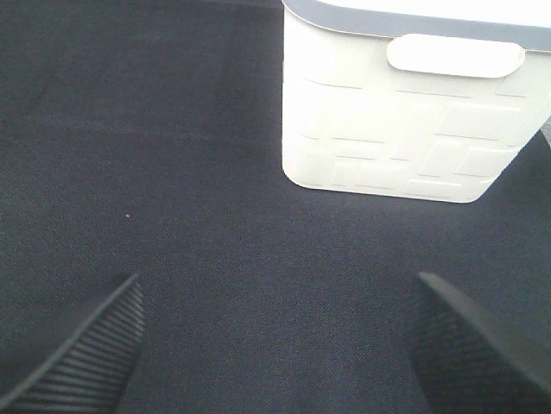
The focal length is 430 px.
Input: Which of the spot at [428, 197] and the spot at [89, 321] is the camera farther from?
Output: spot at [428, 197]
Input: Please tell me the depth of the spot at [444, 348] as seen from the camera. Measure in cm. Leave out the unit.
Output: 9.8
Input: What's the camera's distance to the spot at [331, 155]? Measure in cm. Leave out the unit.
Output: 40.3
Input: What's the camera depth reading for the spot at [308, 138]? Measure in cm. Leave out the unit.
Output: 39.0
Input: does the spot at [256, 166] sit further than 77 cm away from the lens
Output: no
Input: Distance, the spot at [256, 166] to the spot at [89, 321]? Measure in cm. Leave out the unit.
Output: 38.2
